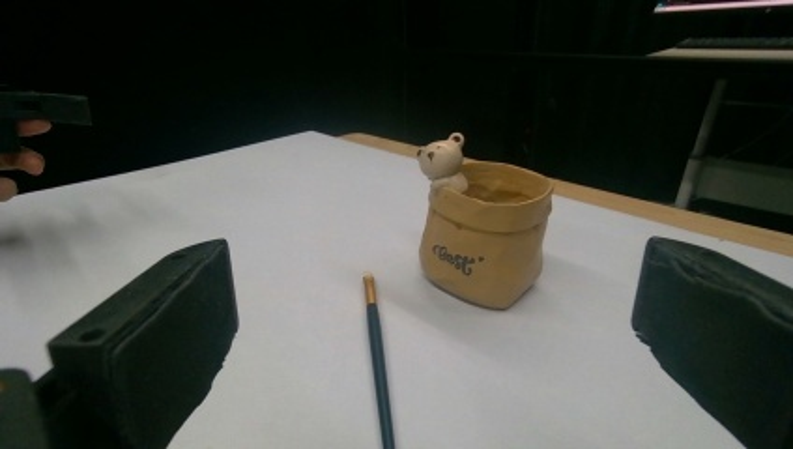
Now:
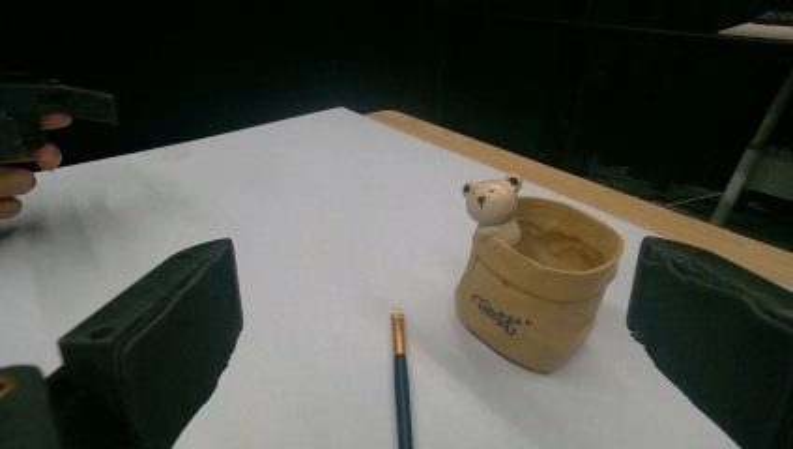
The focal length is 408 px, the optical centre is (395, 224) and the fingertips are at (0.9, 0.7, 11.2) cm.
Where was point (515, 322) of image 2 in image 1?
[470, 262]
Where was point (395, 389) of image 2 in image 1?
[369, 332]
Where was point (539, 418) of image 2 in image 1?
[498, 341]
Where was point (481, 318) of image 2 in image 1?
[442, 267]
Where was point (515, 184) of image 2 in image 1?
[458, 141]
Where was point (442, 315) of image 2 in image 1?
[410, 276]
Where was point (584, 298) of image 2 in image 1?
[525, 229]
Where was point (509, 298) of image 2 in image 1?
[463, 240]
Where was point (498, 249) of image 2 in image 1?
[449, 197]
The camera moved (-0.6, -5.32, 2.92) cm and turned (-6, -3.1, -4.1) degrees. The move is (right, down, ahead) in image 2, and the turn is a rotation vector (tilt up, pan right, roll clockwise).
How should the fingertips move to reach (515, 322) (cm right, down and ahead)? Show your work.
Match in image 1: (470, 262)
Lens distortion: small
With the camera's turn undone = (470, 262) rotated by (6, 3.1, 4.1) degrees = (491, 225)
Disparity in y = 225 - 322 = -97 px
Pixels from centre = 225 - 224 = 1 px
Depth = (focal length * move down - pixels from centre * move ahead) / disparity = (408 * (-5.32) - 1 * 2.92) / (-97) = (-2170.56 - 2.92) / (-97) = -2173.48 / (-97) = 22.4 cm
Right of the camera = (x - centre x) * depth / focal length = (515 - 395) * 22.4 / 408 = 6.6 cm
Down from the camera = (y - centre y) * depth / focal length = (322 - 224) * 22.4 / 408 = 5.4 cm
Offset = (right, down, depth) - fingertips = (6.6, 5.4, 22.4) - (0.9, 0.7, 11.2) = (5.7, 4.7, 11.2) cm
Would closing now pinch that exact spot? no
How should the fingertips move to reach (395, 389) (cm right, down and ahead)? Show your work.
Match in image 1: (369, 332)
Lens distortion: small
With the camera's turn undone = (369, 332) rotated by (6, 3.1, 4.1) degrees = (385, 286)
Disparity in y = 286 - 389 = -103 px
Pixels from centre = 286 - 224 = 62 px
Depth = (focal length * move down - pixels from centre * move ahead) / disparity = (408 * (-5.32) - 62 * 2.92) / (-103) = (-2170.56 - 181.04) / (-103) = -2351.6 / (-103) = 22.8 cm
Right of the camera = (x - centre x) * depth / focal length = (395 - 395) * 22.8 / 408 = 0.0 cm
Down from the camera = (y - centre y) * depth / focal length = (389 - 224) * 22.8 / 408 = 9.2 cm
Offset = (right, down, depth) - fingertips = (0.0, 9.2, 22.8) - (0.9, 0.7, 11.2) = (-0.9, 8.5, 11.6) cm
Would closing now pinch that exact spot? no
